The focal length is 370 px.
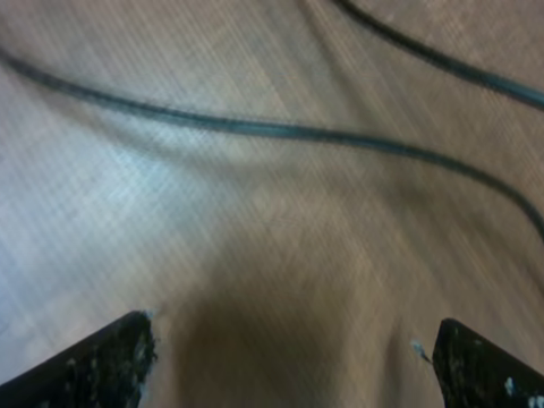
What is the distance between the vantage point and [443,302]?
134mm

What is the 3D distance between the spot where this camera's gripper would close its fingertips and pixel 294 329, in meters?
0.028

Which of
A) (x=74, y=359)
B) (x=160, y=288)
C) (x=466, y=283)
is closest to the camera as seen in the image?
(x=74, y=359)

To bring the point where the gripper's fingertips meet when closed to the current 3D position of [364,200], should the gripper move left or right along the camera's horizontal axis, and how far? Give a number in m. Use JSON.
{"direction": "right", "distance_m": 0.027}

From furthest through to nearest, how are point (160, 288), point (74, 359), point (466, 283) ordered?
point (466, 283), point (160, 288), point (74, 359)

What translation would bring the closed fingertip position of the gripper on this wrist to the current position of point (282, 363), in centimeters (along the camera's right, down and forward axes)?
(-0.2, 1.8, 2.5)

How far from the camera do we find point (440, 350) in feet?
0.297

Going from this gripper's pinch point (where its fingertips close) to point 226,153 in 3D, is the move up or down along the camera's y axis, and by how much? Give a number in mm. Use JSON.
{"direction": "up", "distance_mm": 51}

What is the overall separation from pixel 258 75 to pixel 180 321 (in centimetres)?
8.5

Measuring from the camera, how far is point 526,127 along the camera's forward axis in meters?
0.150

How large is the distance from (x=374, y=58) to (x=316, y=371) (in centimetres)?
11.5

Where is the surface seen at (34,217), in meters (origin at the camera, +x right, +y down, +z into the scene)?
(-0.068, 0.004, 0.110)

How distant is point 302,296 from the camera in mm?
123

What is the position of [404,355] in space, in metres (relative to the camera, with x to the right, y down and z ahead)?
(0.048, 0.055, 0.129)

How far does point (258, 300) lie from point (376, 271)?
0.043 m

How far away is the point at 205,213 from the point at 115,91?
4.7 cm

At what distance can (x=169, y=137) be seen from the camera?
0.120 m

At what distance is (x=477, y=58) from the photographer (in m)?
0.148

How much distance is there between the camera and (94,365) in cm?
7.2

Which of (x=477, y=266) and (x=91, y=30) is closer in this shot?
(x=91, y=30)

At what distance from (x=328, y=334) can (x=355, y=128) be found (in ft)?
0.242

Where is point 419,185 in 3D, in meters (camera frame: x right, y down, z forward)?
(0.057, -0.007, 0.136)

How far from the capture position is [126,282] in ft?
0.371

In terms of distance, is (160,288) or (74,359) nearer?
(74,359)

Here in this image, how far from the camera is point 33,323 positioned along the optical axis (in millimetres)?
107
